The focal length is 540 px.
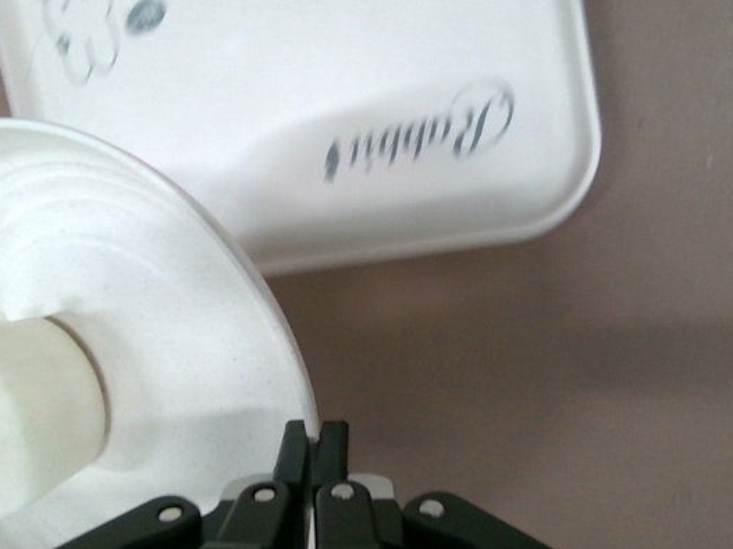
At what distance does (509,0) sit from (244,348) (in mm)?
161

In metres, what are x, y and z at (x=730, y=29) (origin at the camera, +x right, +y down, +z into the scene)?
(0.123, -0.083, 0.181)

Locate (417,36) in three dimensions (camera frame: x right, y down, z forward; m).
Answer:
(0.021, -0.097, 0.216)

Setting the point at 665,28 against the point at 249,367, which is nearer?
the point at 249,367

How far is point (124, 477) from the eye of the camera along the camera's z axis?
0.194 m

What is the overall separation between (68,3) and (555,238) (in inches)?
11.15

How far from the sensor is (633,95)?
0.195 meters

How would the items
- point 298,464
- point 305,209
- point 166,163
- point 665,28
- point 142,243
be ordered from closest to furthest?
point 298,464, point 142,243, point 665,28, point 305,209, point 166,163

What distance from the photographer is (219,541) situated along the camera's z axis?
9.8cm

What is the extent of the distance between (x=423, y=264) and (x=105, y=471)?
0.490 ft

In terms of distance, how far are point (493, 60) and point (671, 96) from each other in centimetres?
6.5

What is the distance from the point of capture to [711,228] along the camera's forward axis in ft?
0.638

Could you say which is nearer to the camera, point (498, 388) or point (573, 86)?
point (573, 86)

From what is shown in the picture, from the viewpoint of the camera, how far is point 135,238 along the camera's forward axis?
0.165 meters

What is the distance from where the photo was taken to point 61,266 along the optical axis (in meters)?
0.178

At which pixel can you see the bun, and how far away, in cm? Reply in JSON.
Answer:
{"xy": [20, 410], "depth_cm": 16.2}

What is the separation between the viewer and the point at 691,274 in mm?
200

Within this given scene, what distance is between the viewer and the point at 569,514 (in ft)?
0.775

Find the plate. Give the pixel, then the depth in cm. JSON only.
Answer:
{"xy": [155, 295], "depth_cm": 17.0}
